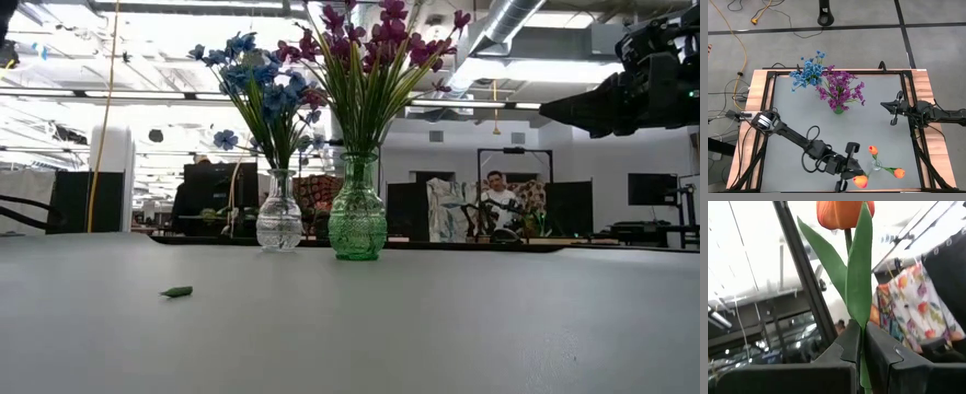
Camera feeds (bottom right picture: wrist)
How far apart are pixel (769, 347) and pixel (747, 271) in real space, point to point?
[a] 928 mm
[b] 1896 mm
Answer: b
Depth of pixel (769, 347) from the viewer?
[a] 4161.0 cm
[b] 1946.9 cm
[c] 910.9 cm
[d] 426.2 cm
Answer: d
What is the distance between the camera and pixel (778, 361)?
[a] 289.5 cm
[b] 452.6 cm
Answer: a
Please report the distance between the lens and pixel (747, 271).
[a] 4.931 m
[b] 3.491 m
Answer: b
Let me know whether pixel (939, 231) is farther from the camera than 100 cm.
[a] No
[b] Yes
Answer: b
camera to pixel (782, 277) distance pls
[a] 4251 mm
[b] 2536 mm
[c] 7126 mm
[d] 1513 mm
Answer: a
